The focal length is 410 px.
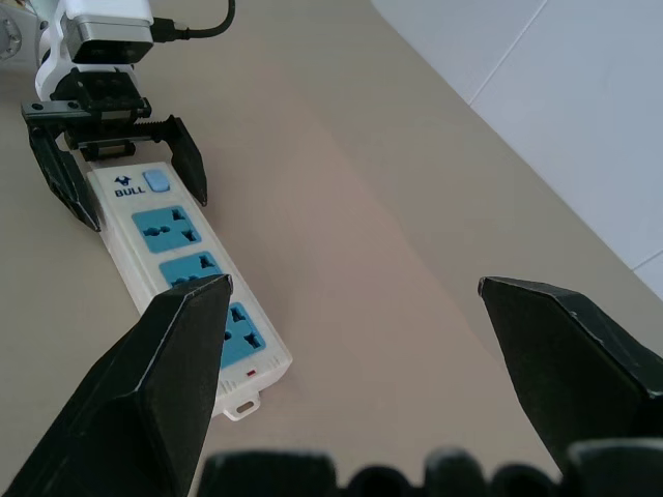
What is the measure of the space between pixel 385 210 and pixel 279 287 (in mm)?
178

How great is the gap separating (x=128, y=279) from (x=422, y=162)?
0.410 m

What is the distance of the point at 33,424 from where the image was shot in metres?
0.196

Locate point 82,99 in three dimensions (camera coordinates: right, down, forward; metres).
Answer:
(-0.160, -0.096, 0.264)

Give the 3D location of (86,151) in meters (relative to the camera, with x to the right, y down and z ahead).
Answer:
(-0.169, -0.067, 0.285)

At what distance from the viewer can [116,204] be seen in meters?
0.259

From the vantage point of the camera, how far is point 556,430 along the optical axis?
2.94 inches

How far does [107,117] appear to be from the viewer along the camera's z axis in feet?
0.907

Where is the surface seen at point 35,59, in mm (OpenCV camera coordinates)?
(-222, -144, 309)

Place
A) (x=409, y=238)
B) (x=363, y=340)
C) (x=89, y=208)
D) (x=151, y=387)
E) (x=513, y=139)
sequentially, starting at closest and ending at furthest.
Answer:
1. (x=151, y=387)
2. (x=89, y=208)
3. (x=363, y=340)
4. (x=409, y=238)
5. (x=513, y=139)

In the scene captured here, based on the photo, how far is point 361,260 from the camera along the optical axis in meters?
0.377

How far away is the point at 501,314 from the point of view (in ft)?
0.310

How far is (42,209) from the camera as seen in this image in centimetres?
26.9

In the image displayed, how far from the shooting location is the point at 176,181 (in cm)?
29.3

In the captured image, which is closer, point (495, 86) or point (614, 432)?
point (614, 432)

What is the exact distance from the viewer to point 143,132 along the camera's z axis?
0.305 meters

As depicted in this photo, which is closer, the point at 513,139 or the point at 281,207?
the point at 281,207

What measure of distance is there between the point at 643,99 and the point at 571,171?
4.62 inches

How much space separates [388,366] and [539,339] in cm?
24.9

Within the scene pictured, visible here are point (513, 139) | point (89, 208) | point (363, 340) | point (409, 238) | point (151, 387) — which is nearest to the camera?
point (151, 387)

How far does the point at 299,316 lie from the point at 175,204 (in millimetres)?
120

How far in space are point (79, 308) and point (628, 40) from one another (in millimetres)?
669

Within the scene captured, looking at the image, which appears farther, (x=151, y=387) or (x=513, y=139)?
(x=513, y=139)
